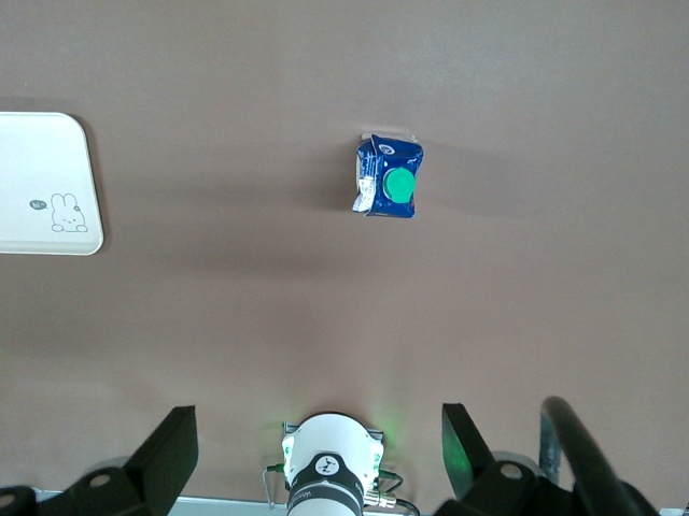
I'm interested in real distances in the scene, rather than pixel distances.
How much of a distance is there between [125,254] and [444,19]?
1.963ft

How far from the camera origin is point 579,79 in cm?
55.9

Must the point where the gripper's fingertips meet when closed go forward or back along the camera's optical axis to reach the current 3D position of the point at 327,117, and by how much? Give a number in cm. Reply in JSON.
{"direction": "forward", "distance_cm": 43.2}

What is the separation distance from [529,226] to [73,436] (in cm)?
93.3

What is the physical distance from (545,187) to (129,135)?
0.622m

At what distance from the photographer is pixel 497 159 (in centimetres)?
60.0

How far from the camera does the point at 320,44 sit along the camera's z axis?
1.853ft

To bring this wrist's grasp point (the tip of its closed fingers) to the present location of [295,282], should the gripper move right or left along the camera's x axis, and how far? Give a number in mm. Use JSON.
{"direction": "left", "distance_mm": 73}

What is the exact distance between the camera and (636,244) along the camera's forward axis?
0.628 m

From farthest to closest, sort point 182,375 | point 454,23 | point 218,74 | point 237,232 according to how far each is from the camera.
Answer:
point 182,375
point 237,232
point 218,74
point 454,23

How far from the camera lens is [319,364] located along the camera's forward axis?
2.399 feet

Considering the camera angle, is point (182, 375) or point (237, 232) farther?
point (182, 375)

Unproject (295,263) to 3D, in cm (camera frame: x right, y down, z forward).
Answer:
(-8.3, 0.7, 67.2)

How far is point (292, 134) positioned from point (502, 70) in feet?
0.995

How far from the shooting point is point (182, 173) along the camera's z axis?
0.634 meters

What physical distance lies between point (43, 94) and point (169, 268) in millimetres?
310

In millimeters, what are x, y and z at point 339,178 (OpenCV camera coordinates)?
(-11, -121, 623)

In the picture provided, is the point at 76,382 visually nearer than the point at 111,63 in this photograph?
No

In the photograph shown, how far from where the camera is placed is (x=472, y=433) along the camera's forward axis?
0.123 meters

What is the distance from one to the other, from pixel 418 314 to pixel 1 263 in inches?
27.97

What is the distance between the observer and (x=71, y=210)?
659mm

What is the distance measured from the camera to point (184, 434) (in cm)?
13.9

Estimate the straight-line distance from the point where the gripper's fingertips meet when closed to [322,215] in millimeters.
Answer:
496

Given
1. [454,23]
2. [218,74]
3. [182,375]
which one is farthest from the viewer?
[182,375]

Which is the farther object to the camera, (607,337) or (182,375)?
(182,375)

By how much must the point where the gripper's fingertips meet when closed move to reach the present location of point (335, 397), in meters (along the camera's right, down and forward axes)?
(-0.010, 0.189, 0.588)

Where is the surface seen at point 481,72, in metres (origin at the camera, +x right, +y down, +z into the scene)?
(0.184, -0.256, 0.564)
